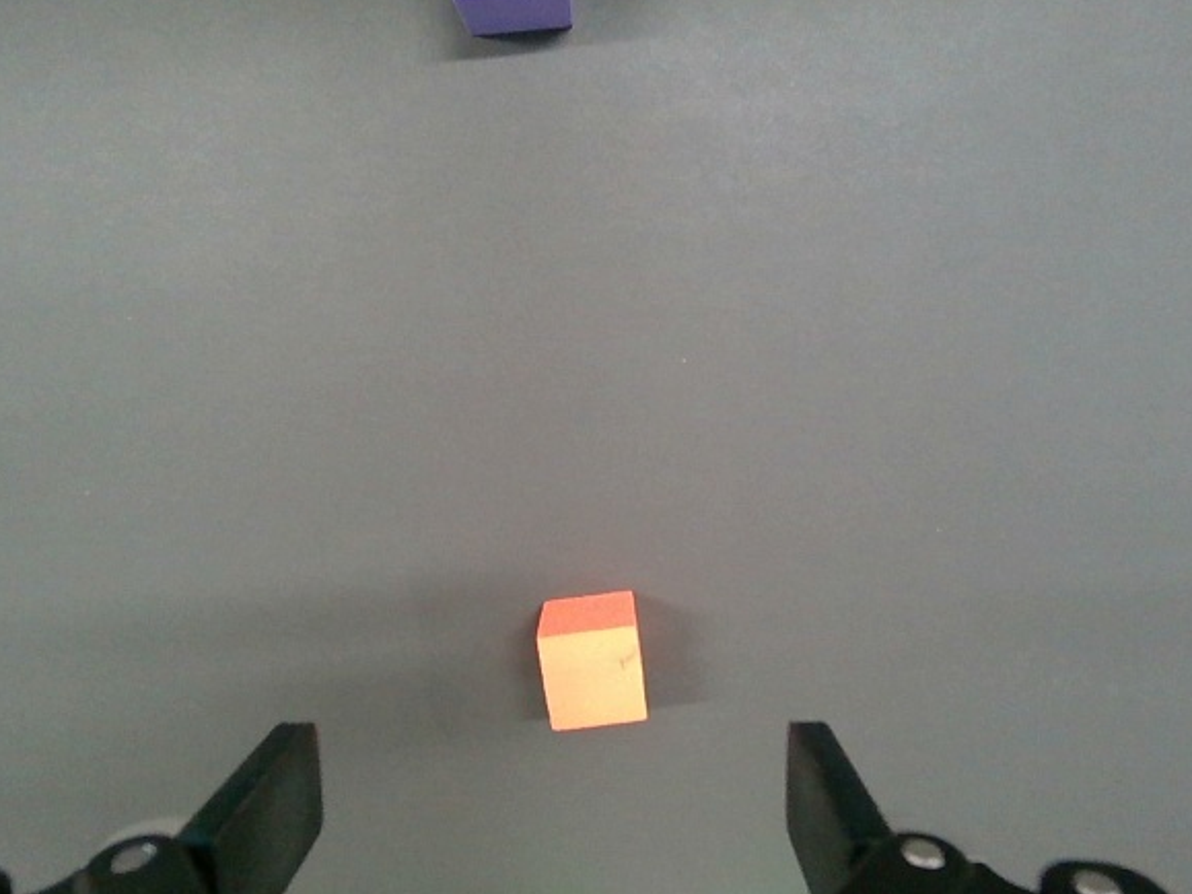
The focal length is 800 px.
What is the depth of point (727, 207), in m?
0.49
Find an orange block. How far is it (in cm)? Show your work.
Position in the image: (591, 662)
Edges: (583, 597), (598, 726)
Size in the image = √((598 - 583)² + (726 - 597)²) = 130 px
Physical size ≈ 8.2 cm
Depth = focal length · physical size / size in the image = 800 · 8.2 / 130 = 50.5 cm
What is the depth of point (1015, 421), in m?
0.51
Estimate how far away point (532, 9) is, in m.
0.44
